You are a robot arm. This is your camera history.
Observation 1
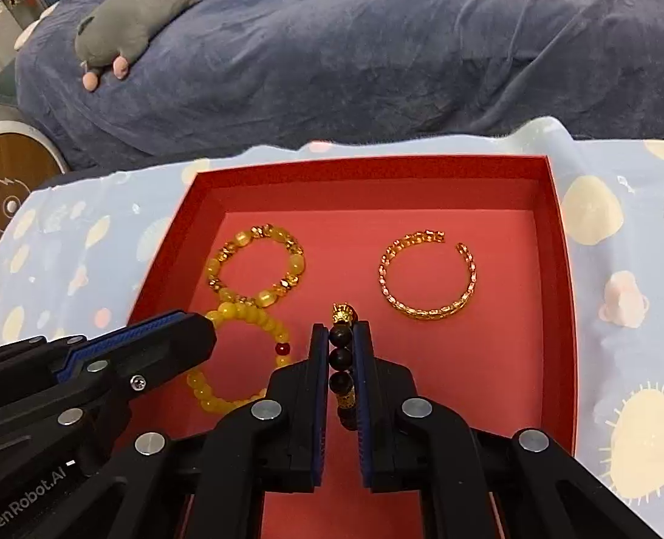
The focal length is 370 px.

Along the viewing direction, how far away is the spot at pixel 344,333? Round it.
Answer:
12 centimetres
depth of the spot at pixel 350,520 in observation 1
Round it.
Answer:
16 centimetres
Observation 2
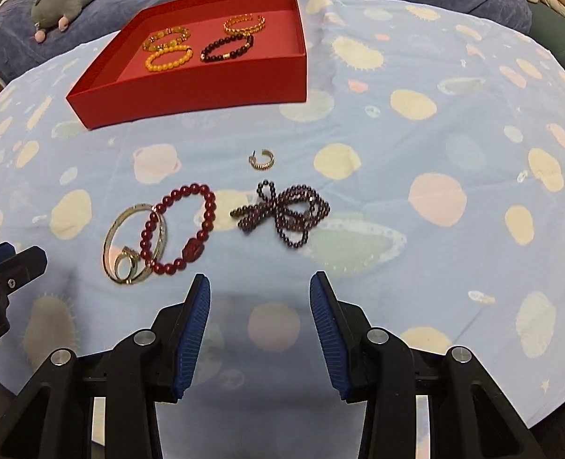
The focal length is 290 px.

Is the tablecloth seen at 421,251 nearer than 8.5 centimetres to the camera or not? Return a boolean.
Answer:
false
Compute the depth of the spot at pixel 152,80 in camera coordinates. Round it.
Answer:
21 centimetres
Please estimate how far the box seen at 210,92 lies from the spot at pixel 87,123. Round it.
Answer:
15 centimetres
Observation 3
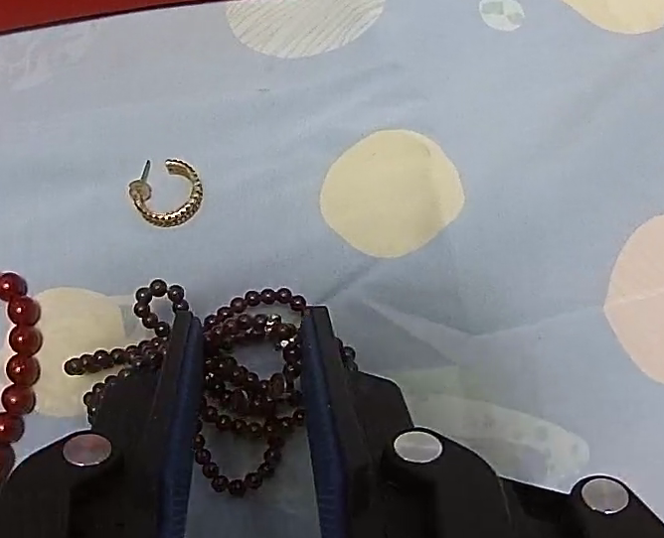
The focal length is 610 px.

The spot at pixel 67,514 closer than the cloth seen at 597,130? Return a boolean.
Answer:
true
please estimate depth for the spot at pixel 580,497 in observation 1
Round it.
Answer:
5 centimetres
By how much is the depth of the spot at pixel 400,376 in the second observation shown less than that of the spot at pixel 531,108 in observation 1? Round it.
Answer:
53 centimetres
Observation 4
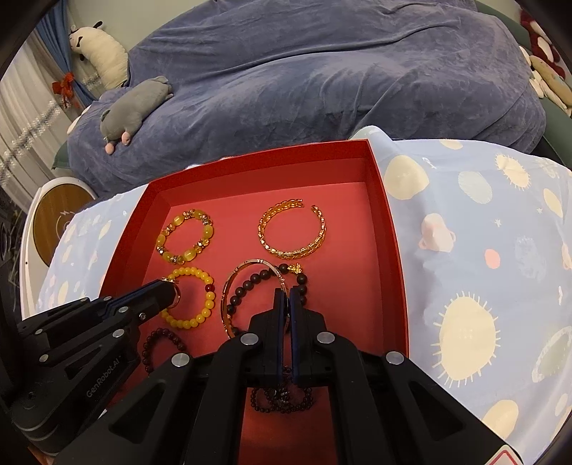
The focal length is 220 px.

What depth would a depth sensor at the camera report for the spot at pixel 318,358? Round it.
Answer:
7 centimetres
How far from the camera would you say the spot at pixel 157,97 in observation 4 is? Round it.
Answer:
76 centimetres
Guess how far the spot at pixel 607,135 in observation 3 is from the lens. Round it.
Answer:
15 centimetres
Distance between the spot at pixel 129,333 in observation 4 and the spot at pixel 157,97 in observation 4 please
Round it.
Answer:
113 centimetres
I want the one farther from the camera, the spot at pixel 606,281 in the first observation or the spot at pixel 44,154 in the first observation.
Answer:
the spot at pixel 44,154 in the first observation
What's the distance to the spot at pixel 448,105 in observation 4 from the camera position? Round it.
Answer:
44 centimetres
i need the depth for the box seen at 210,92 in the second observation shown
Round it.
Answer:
23 centimetres
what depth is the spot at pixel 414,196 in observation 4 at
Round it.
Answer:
16 centimetres
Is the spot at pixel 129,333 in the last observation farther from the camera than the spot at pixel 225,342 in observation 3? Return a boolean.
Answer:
false
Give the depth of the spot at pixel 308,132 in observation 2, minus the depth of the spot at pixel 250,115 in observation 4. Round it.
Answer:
-36 centimetres
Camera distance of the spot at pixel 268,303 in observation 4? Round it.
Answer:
16 centimetres
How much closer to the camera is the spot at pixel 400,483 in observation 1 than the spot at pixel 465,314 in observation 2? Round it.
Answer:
8 centimetres
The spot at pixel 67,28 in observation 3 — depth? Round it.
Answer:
17 centimetres
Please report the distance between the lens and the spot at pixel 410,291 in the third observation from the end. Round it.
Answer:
16 centimetres
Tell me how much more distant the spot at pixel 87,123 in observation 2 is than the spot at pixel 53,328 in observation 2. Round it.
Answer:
8 centimetres
